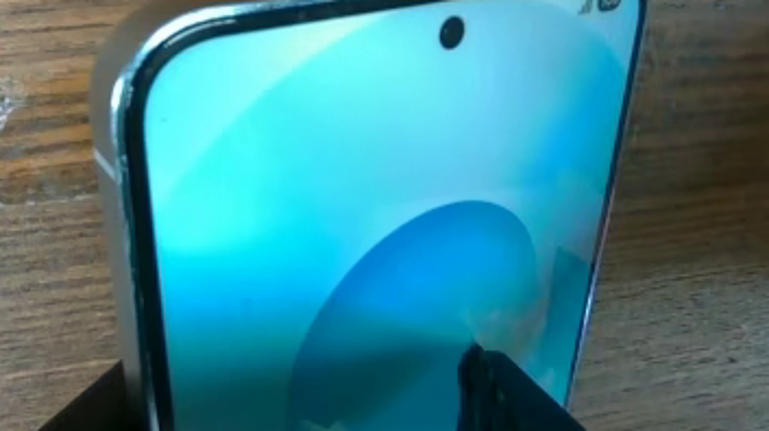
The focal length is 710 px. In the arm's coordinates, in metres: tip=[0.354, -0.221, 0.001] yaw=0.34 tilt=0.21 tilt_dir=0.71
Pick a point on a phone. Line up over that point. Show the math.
Phone: pixel (358, 129)
Spot straight below the gripper: (320, 385)
Offset right in the picture ≈ 0.003 m
Offset up in the picture ≈ 0.039 m
Picture right, in the arm's axes = (cos(yaw), sin(yaw)) = (cos(0.34), sin(0.34)) = (0.943, 0.333)
Picture up, in the arm's axes = (-sin(yaw), cos(yaw)) = (-0.333, 0.943)
Move = offset right × picture right + offset up × picture up = 0.003 × (0.943, 0.333) + 0.039 × (-0.333, 0.943) = (-0.010, 0.038) m
Goal = tip + move = (0.354, -0.221) + (-0.010, 0.038) = (0.344, -0.183) m
Length of the move = √((-0.010)² + 0.038²) = 0.039 m
Lined up before moving (within 0.02 m)? 0.039 ≥ 0.02, so no
